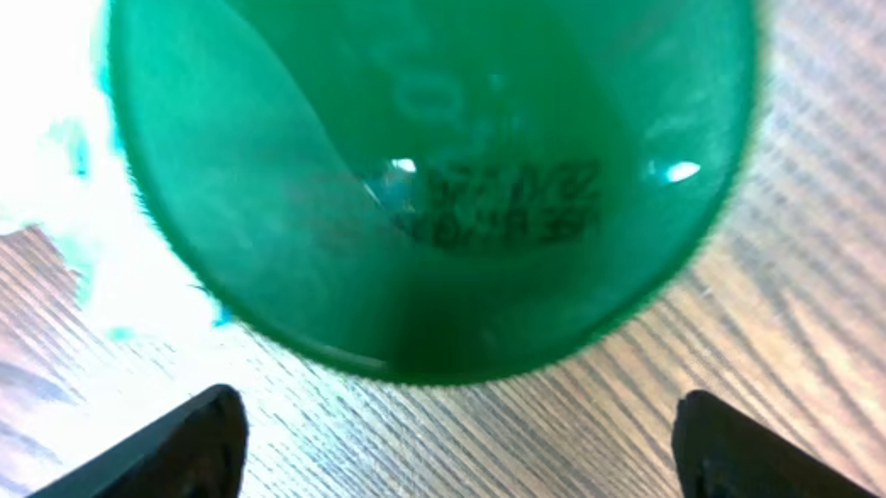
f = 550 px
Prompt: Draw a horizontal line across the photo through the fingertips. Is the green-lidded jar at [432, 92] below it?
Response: no

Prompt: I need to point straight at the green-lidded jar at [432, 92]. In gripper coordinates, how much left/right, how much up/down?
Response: left by 1 centimetre, up by 5 centimetres

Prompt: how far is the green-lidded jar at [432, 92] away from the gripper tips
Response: 6 centimetres

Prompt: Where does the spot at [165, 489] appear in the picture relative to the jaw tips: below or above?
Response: below

